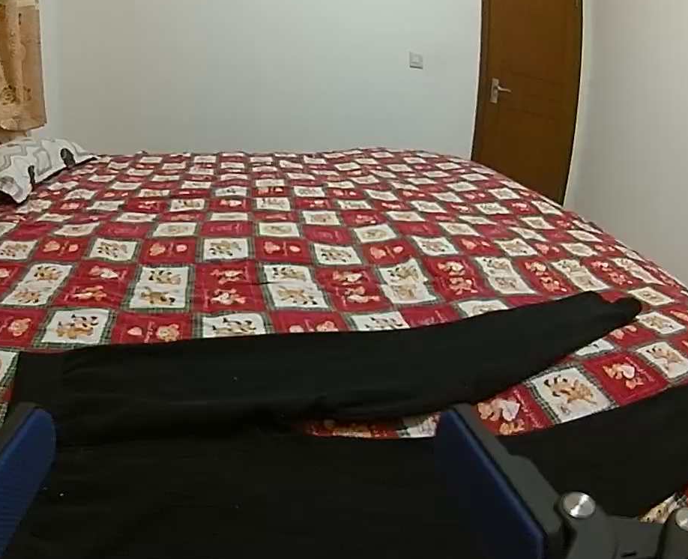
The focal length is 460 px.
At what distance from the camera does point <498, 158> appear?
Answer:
I'd say 286.4 centimeters.
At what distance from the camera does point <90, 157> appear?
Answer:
I'd say 135.1 centimeters.
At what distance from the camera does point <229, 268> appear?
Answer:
I'd say 69.0 centimeters.
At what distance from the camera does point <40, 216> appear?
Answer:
I'd say 82.7 centimeters.
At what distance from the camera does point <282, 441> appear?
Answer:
I'd say 36.6 centimeters.
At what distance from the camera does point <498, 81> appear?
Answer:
I'd say 263.3 centimeters.
